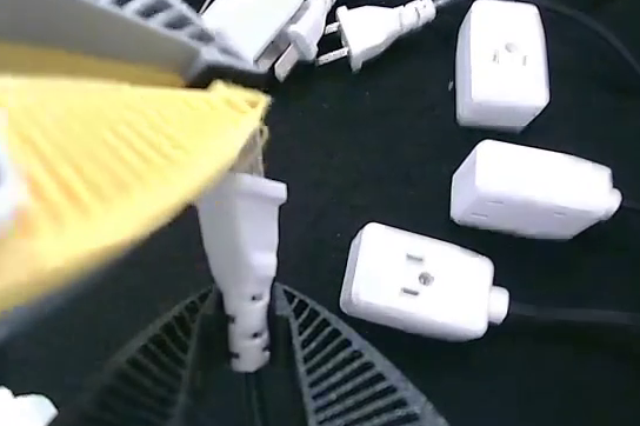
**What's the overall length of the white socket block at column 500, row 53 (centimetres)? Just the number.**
5.2

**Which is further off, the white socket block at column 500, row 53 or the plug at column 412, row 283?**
white socket block

